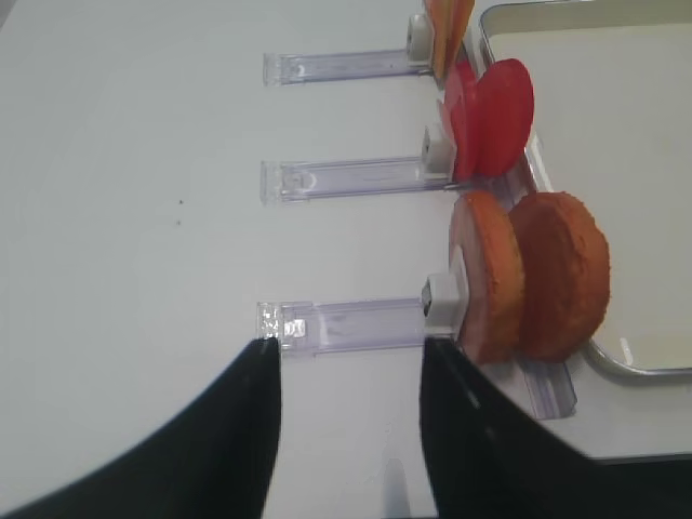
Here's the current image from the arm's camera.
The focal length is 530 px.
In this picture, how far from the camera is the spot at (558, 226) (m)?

0.27 metres

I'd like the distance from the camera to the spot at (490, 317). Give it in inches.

10 inches

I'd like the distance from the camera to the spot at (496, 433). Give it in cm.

8 centimetres

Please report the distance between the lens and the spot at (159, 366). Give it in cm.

33 centimetres

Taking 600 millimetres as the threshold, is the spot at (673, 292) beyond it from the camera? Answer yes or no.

no

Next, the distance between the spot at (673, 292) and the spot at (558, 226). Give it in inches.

6 inches

